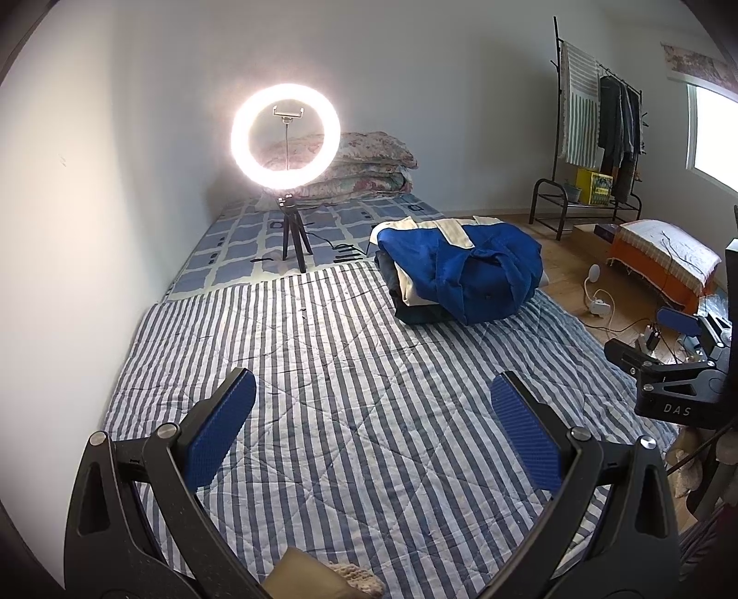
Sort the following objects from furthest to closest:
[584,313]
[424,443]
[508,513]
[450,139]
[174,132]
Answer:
[450,139] > [584,313] > [174,132] > [424,443] > [508,513]

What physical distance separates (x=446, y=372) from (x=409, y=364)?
60mm

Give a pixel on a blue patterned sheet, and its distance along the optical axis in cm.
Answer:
(240,249), 88.9 cm

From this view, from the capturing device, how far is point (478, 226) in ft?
2.048

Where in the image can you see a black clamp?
(664, 383)

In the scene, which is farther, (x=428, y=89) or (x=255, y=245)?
(x=428, y=89)

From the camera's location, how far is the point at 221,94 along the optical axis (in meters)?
1.146

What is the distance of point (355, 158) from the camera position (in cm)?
113.3

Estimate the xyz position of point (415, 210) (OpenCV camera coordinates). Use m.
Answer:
(0.190, -0.339, 1.158)

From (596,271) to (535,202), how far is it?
0.876 meters

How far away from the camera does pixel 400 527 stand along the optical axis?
232mm

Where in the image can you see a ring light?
(286, 138)

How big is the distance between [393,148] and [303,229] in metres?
0.679

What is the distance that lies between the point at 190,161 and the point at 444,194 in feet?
5.159

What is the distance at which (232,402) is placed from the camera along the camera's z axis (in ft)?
0.292

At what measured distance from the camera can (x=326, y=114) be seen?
0.577 meters

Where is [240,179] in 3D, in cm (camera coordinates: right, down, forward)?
(-74.2, -63.4, 142.0)

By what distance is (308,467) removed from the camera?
0.301 meters

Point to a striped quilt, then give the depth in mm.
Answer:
(323, 369), 442 mm

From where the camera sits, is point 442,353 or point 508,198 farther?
point 508,198

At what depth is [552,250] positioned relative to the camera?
152.2 centimetres
